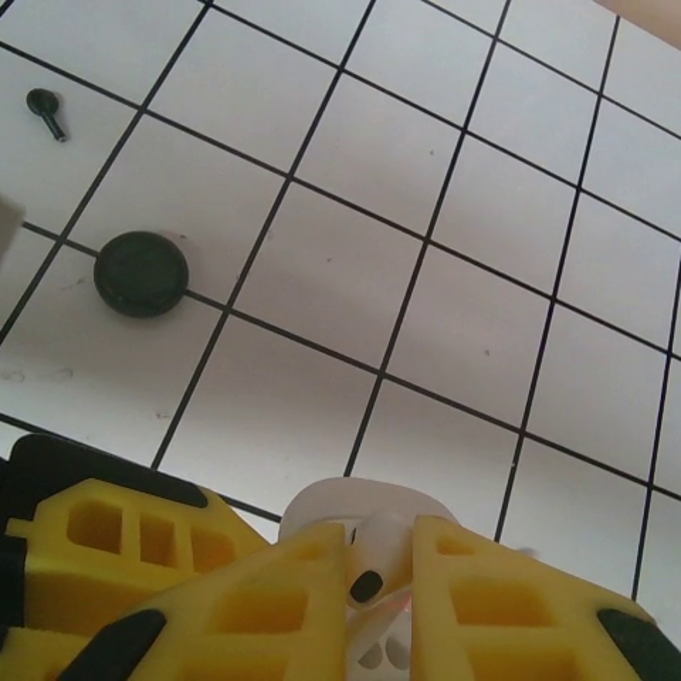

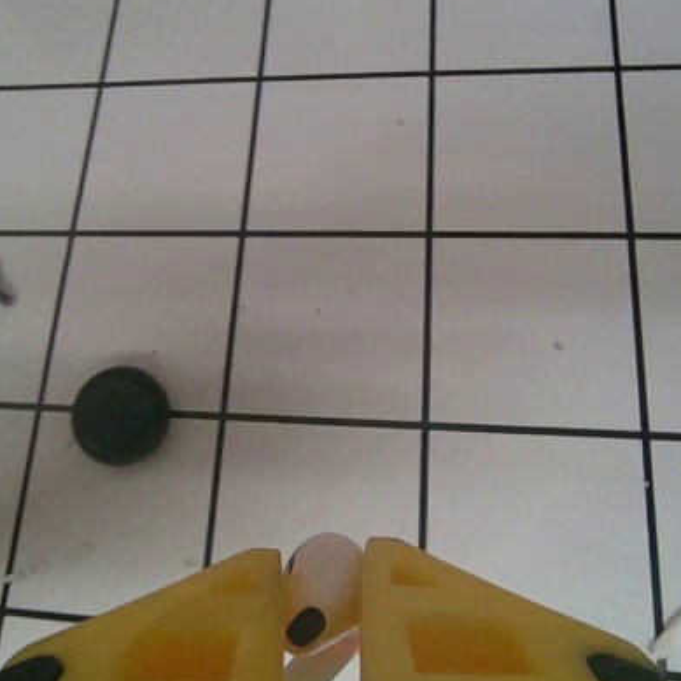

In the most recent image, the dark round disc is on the left.
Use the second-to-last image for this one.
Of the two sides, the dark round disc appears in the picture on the left.
